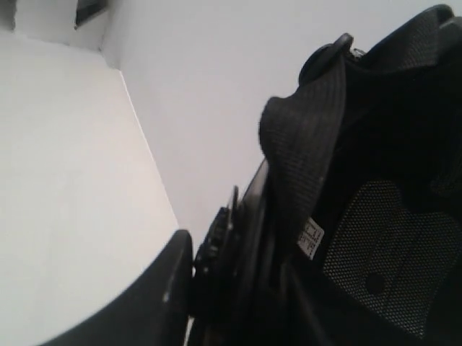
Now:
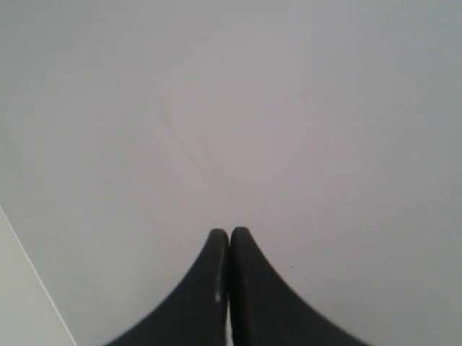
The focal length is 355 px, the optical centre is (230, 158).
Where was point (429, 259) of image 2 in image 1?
out of view
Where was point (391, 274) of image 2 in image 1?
out of view
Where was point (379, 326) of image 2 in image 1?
out of view
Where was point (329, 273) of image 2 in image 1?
out of view
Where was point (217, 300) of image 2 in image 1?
on the gripper
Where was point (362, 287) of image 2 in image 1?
out of view
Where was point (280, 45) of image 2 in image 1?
out of view
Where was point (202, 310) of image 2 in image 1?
on the gripper
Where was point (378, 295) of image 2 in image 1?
out of view
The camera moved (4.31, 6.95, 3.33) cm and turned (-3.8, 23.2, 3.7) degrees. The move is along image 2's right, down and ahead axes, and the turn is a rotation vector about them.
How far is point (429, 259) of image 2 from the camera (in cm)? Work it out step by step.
Match in image 1: out of view, so can't triangulate
Depth ≈ 51.4 cm
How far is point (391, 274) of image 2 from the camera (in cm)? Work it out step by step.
Match in image 1: out of view, so can't triangulate
Depth ≈ 53.7 cm
